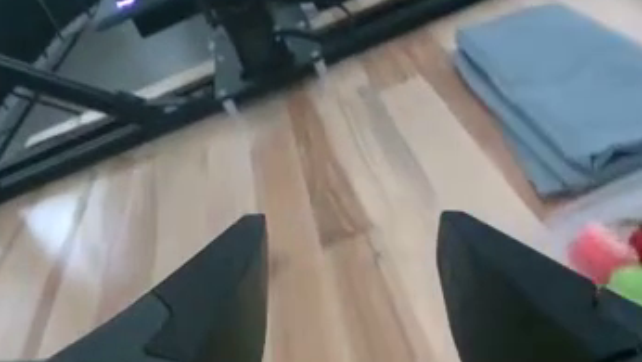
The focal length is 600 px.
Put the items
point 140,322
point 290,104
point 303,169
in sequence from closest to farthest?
point 140,322 < point 303,169 < point 290,104

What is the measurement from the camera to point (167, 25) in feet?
3.27

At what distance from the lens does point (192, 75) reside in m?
0.74

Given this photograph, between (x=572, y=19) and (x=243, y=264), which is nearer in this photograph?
(x=243, y=264)

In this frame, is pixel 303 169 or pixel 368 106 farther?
pixel 368 106

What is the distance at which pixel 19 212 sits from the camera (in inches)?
25.42

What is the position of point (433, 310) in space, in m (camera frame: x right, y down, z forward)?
(0.062, 0.071, 0.344)

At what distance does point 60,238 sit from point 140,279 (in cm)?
14.7

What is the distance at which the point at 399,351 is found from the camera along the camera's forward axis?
33.0 centimetres

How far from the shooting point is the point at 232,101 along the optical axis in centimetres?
64.6

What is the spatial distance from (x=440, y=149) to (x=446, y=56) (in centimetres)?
15.6

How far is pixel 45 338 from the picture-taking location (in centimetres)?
45.0

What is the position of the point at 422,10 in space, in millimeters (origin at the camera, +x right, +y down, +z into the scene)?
(111, -188, 655)

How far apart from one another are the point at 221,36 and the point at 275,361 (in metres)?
0.53

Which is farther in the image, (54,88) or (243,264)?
(54,88)

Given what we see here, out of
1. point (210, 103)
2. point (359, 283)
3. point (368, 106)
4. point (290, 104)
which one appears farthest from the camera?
point (210, 103)

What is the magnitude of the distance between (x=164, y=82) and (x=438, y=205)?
45.4 centimetres

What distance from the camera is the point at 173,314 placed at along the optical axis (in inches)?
2.69

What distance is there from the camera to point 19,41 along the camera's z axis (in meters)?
3.99

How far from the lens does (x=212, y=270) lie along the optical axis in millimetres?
81

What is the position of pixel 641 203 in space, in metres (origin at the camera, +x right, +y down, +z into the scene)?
(0.177, 0.012, 0.343)

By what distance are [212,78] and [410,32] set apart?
0.23 m

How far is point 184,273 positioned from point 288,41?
1.988ft
